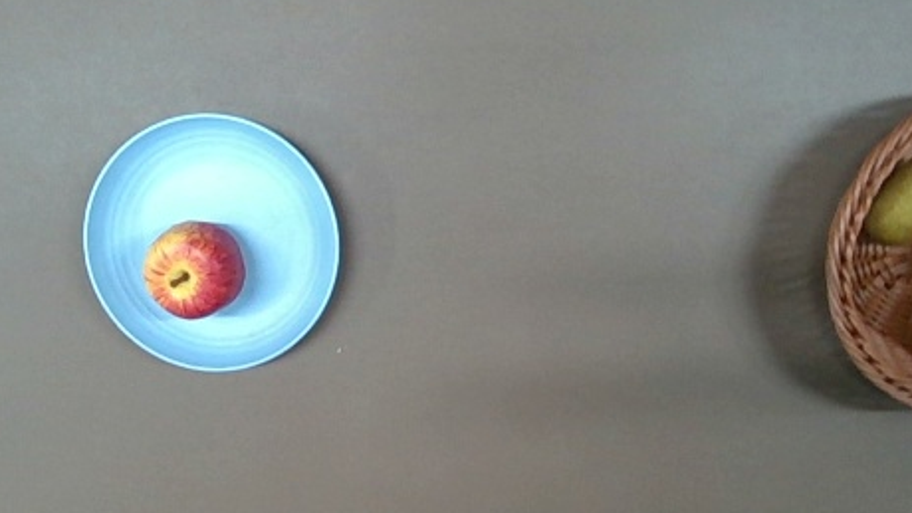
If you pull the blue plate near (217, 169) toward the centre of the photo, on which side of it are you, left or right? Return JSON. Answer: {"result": "right"}
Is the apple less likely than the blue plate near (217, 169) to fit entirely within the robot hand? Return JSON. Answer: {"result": "no"}
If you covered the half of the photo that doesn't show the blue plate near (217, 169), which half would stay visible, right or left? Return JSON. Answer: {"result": "left"}
